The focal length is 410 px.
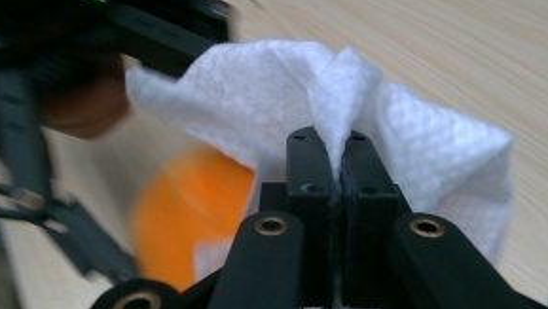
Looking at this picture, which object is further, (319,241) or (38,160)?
(38,160)

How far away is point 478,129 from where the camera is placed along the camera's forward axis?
0.318 ft

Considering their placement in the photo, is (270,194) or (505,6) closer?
(270,194)

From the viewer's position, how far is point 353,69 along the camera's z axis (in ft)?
0.347

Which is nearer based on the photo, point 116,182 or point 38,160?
point 38,160

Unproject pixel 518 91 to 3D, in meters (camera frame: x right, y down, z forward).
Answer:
(0.179, -0.046, 0.294)

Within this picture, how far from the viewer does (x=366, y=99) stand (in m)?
0.108

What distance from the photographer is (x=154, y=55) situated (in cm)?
15.6

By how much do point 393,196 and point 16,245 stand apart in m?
0.252

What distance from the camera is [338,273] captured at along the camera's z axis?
3.29 inches

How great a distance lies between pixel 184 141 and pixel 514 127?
0.227 meters

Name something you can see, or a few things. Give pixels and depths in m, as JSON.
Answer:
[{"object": "white wipe", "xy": [328, 105], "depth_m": 0.103}]

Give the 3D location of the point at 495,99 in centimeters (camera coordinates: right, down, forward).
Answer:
(16.1, -4.0, 29.2)

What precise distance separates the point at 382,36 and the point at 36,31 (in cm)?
27.9

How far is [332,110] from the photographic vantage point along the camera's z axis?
10.2 cm

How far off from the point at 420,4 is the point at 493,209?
1.046 feet

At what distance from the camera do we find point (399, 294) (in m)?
0.069

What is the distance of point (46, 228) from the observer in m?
0.127
